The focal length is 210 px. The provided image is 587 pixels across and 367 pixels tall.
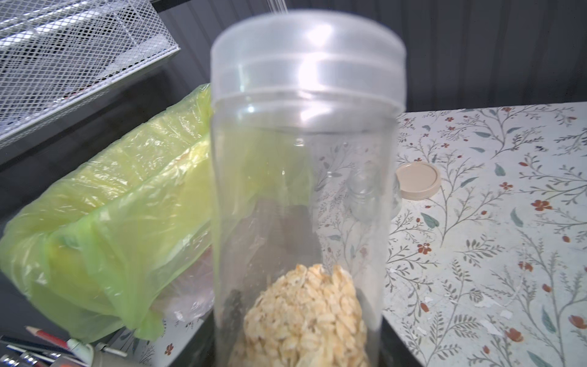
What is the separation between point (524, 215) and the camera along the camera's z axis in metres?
0.290

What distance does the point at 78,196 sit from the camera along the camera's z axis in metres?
0.234

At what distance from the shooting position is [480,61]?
0.448 metres

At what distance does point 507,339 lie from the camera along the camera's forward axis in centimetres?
21.8

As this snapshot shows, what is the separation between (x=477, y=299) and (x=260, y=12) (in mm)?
765

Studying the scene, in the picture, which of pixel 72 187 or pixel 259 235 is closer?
pixel 259 235

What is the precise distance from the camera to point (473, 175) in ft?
1.191

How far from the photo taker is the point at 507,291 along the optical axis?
24.3 cm

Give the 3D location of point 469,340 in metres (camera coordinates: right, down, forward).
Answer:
(0.196, 0.164, 0.228)

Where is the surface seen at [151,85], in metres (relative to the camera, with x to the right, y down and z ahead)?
(-0.308, -0.198, 0.446)

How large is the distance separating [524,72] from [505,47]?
0.209 ft

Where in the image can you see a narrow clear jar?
(301, 190)

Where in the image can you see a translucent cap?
(308,56)

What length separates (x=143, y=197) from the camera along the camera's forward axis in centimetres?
12.4

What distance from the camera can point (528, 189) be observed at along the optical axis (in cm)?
31.0

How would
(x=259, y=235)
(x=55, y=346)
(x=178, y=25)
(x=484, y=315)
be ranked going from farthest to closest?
(x=178, y=25)
(x=55, y=346)
(x=484, y=315)
(x=259, y=235)

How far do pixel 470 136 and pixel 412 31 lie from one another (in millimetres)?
265

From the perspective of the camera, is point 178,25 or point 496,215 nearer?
point 496,215

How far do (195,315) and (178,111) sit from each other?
0.890 feet
